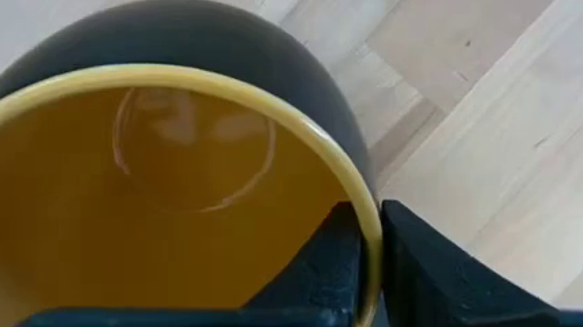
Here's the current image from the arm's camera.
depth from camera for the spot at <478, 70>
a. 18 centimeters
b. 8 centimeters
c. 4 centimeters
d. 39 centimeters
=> a
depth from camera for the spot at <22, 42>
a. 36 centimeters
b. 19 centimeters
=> b
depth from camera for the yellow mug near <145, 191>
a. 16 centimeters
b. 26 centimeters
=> a
